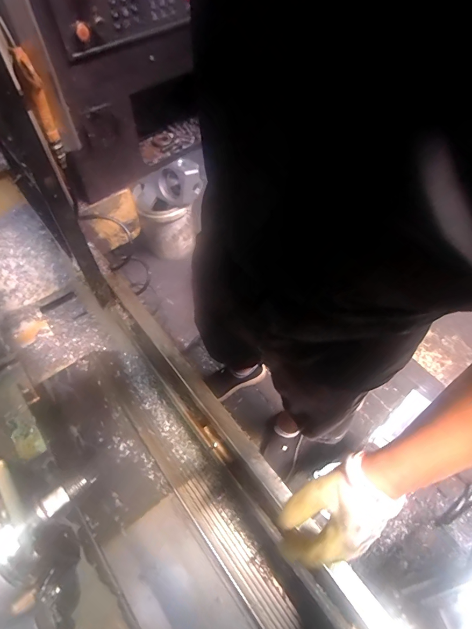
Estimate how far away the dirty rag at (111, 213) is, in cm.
108.8
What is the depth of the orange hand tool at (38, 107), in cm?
60.6
